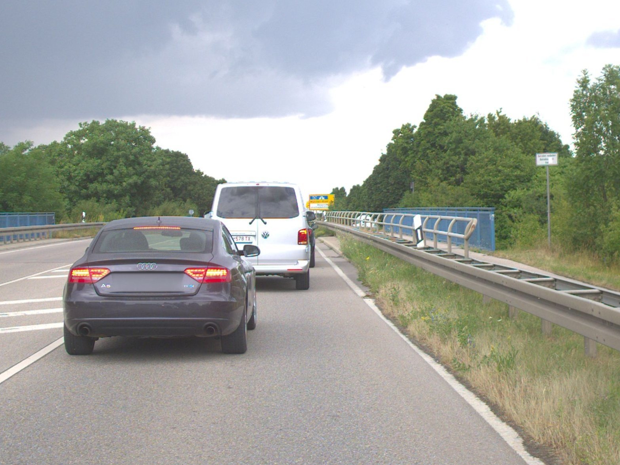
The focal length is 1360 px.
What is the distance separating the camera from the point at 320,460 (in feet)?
27.0

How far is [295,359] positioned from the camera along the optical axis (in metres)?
13.4

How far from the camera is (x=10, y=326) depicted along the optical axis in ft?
56.4

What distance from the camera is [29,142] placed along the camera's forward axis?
234 ft

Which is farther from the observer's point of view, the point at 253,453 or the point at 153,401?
the point at 153,401

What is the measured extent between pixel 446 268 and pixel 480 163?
1985 inches

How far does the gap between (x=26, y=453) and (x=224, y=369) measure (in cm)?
428

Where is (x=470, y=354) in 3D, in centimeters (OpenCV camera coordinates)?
(146, 111, 1237)

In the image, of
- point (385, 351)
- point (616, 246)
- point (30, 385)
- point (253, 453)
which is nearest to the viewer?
point (253, 453)

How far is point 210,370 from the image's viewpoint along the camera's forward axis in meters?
12.5

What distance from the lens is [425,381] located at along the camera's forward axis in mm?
11669

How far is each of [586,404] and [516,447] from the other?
0.68m

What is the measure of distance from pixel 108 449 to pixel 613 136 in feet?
85.5

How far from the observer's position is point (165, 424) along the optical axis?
9.45 meters

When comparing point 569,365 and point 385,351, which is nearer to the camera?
point 569,365

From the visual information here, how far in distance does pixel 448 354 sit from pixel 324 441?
15.8 feet

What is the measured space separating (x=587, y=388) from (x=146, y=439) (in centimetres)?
310

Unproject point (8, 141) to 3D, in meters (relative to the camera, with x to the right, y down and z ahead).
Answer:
(-15.60, -4.66, 70.15)

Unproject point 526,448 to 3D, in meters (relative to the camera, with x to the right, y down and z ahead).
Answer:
(1.36, 1.34, 8.53)

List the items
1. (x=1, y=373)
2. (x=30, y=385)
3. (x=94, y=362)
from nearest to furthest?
1. (x=30, y=385)
2. (x=1, y=373)
3. (x=94, y=362)

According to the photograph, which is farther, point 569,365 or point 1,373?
point 1,373

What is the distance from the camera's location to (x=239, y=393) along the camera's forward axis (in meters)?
11.0

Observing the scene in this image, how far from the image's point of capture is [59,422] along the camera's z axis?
31.4ft
